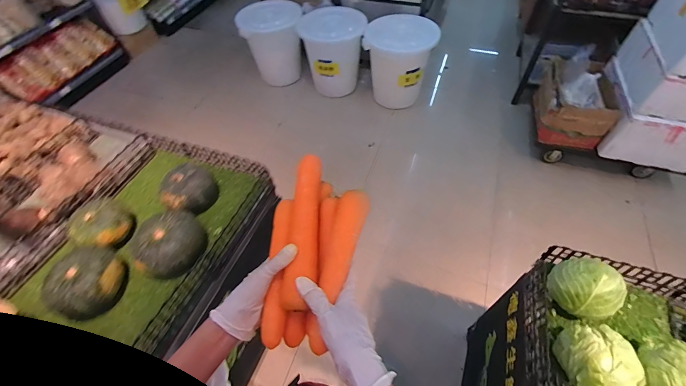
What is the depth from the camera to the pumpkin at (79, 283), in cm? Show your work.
Opposite edges: (42, 283), (127, 283)
Actual size across the view ≈ 21.5 cm
Apparent size = 127 − 42 = 85 px
Focal length ≈ 320 px
Depth = focal length × actual size ÷ apparent size = 320 × 21.5 ÷ 85 = 80.9 cm
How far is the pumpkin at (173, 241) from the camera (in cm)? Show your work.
Opposite edges: (129, 245), (207, 245)
Actual size across the view ≈ 21.6 cm
Apparent size = 207 − 129 = 78 px
Depth = focal length × actual size ÷ apparent size = 320 × 21.6 ÷ 78 = 88.6 cm
